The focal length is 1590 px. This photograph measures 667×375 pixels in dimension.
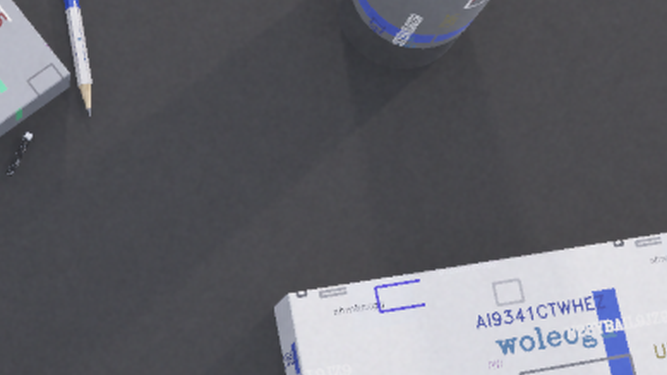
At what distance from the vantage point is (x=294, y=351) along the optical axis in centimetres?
84.9

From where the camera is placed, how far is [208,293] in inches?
34.84

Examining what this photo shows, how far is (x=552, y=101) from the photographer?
37.32 inches

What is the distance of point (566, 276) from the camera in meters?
0.870

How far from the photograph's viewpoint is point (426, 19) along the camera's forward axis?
0.850 metres

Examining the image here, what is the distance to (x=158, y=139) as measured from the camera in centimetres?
89.9

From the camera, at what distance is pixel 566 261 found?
2.861ft
